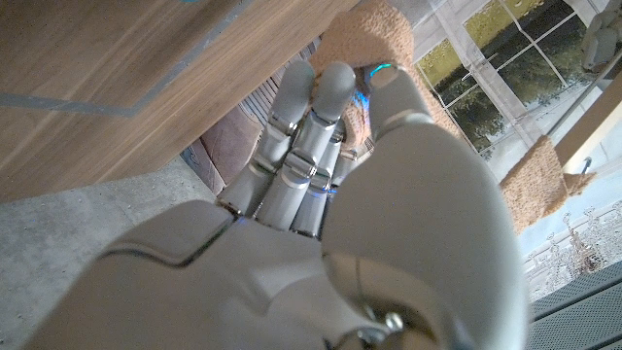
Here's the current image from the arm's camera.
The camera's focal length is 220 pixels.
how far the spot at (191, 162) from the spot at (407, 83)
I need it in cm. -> 67.1
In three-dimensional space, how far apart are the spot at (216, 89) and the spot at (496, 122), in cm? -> 62.1
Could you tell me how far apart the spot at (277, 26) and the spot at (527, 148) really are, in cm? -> 58.2
